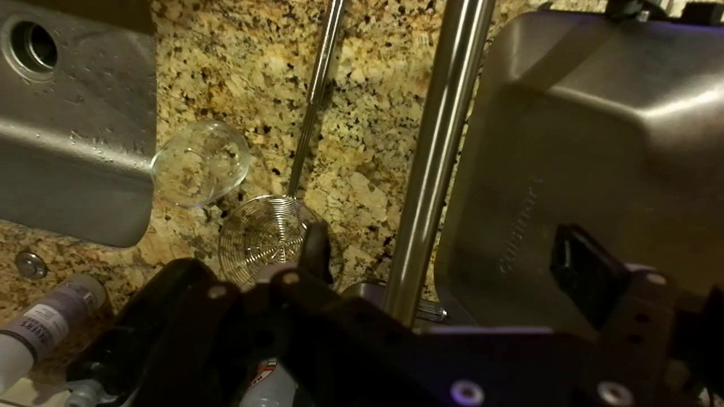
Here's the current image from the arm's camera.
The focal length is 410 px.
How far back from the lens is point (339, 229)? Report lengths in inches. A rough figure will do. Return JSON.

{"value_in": 21}

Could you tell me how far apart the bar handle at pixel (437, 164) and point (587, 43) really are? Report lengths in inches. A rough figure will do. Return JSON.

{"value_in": 5}

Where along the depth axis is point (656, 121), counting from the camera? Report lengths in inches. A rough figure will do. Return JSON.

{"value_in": 8}

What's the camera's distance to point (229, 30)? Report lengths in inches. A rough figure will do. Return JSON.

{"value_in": 18}

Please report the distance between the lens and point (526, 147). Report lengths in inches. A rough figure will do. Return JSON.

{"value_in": 11}

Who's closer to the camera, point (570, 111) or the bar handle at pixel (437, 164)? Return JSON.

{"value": "bar handle at pixel (437, 164)"}

